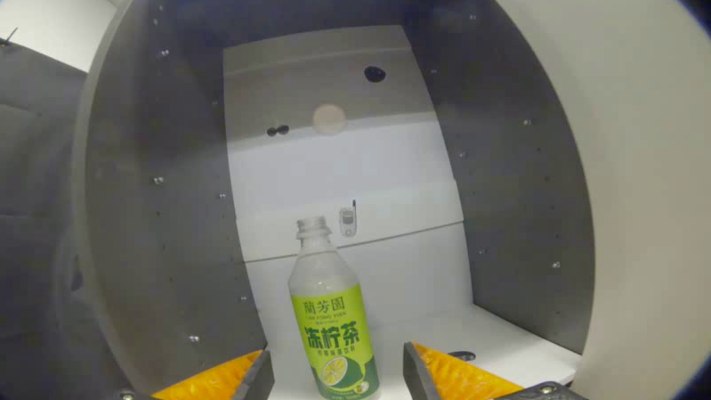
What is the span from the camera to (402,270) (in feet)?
1.518

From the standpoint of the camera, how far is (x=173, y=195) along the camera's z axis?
0.246 metres

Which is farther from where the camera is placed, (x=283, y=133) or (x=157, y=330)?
(x=283, y=133)

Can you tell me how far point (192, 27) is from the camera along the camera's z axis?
30.7 centimetres

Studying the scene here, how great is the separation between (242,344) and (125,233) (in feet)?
0.832

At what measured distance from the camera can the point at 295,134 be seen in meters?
0.460

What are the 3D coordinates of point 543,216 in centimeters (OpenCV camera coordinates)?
(20.6, 1.9, 26.3)

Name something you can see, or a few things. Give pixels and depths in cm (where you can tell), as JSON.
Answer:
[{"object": "clear plastic bottle", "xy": [334, 322]}, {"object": "cabinet", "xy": [156, 170], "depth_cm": 21.8}]

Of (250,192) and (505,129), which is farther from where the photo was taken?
(250,192)

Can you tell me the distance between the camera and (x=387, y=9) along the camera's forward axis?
1.400ft

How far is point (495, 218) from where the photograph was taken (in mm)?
366

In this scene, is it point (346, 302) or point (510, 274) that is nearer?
point (346, 302)

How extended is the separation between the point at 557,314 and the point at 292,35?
675mm

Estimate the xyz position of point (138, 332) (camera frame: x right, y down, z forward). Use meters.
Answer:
(-0.154, 0.110, 0.139)

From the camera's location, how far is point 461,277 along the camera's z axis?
0.471 m

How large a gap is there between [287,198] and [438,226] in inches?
10.20

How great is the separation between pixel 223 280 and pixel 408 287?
0.976ft

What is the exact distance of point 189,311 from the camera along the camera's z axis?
22.3 centimetres
